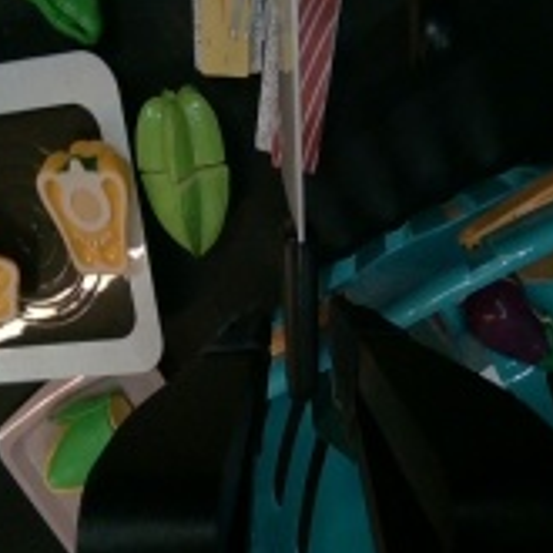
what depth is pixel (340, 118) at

Approx. 32.0 cm

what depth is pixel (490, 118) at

Approx. 31.3 cm

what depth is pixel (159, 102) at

Approx. 29.1 cm

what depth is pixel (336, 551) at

Approx. 34.5 cm

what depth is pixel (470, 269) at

Approx. 20.0 cm

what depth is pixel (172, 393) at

Approx. 9.5 cm

